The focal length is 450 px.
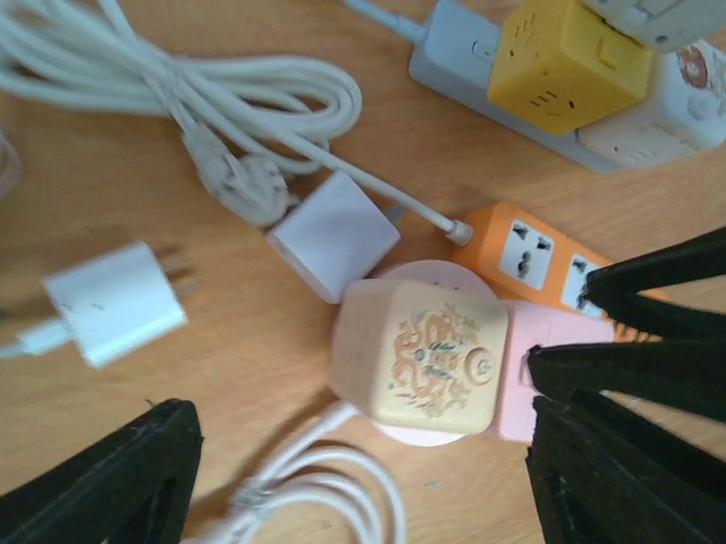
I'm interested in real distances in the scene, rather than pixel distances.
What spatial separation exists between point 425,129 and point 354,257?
0.352ft

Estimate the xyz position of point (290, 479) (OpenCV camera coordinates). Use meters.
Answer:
(-0.035, 0.109, 0.228)

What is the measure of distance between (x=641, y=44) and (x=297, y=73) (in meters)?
0.18

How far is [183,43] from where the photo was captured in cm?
23.1

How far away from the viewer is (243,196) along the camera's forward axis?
0.679 feet

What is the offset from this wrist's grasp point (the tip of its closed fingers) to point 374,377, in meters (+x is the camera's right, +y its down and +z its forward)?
(0.005, 0.007, 0.071)

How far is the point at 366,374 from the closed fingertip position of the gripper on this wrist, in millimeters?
78

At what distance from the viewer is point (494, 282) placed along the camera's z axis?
0.25m

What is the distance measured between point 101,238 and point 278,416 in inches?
4.95

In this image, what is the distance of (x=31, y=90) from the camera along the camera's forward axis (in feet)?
0.63

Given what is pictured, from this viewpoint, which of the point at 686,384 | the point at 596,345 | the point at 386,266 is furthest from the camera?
the point at 386,266

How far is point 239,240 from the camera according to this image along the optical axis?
0.23m

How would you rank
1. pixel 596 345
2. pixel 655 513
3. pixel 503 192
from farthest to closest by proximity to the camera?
pixel 503 192, pixel 596 345, pixel 655 513

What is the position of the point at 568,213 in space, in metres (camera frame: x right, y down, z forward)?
(0.150, -0.040, 0.317)

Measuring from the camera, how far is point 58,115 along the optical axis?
0.685 ft

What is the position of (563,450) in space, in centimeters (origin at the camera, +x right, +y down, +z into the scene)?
(3.6, 3.2, 7.8)

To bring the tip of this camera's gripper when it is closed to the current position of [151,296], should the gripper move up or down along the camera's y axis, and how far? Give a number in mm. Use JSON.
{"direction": "up", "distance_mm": 22}

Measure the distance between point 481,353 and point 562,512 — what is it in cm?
9.9

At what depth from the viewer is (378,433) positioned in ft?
0.84

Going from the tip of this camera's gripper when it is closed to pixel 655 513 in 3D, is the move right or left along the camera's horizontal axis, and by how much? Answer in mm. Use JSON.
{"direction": "right", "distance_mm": 36}

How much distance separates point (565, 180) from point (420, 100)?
124 millimetres

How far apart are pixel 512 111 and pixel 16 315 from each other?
281mm

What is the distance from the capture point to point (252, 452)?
23.0cm

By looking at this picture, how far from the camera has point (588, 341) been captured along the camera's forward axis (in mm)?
200

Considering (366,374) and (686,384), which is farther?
(366,374)

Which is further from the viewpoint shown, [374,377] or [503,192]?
[503,192]

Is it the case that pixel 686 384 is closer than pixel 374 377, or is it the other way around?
pixel 686 384
